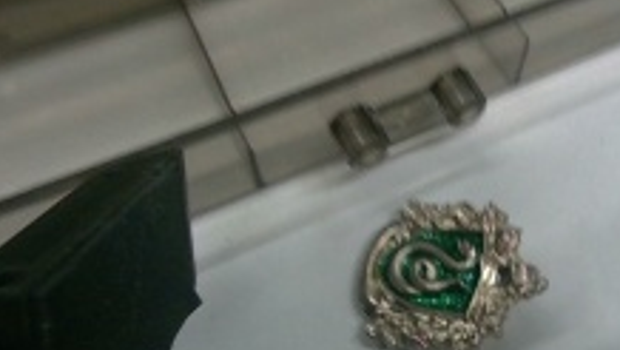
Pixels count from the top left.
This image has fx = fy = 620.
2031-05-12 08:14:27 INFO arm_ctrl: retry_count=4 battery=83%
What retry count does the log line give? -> The log line gives a retry count of 4.
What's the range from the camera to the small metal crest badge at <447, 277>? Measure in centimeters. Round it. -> 13cm
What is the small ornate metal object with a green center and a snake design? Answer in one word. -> Badge
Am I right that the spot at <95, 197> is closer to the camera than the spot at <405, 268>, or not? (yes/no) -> Yes
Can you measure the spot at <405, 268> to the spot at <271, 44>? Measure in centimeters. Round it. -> 8cm
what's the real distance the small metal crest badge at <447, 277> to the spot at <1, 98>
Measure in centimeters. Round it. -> 13cm
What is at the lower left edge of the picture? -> It is a dark, angular piece that is probably part of the gripper.
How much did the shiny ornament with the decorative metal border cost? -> Can't tell from the photo.
